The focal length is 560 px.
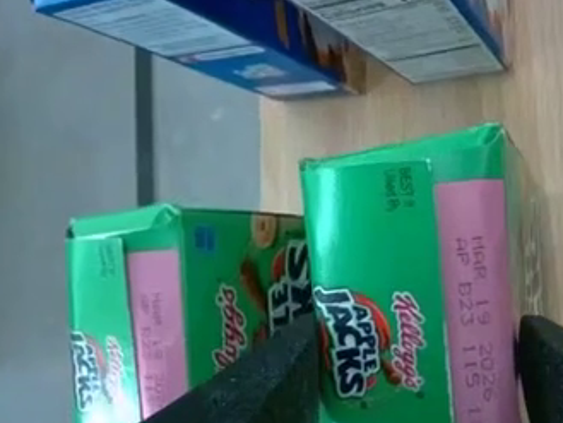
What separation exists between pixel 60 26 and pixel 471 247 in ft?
6.85

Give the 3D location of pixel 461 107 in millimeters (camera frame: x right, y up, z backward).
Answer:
(71, 41, -212)

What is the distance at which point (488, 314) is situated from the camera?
0.293 feet

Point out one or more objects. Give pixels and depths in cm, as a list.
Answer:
- green box (414,331): 9.3 cm

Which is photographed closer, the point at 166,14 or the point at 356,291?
the point at 356,291

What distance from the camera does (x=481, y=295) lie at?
0.09 meters

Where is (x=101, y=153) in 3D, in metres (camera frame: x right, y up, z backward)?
(-0.540, 0.176, -1.823)

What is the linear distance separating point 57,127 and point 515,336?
2.02 m

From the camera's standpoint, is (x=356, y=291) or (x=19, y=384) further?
(x=19, y=384)

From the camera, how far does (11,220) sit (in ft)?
6.79

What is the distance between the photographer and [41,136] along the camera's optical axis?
6.523 ft

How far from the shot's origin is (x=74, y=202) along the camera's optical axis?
188.6 centimetres

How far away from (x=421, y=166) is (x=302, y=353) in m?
0.04

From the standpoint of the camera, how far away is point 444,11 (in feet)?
0.49

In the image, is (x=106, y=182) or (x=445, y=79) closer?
(x=445, y=79)

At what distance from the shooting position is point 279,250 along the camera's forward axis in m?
0.16

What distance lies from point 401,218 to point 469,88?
134 millimetres

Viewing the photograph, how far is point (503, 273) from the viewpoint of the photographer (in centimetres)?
9.1
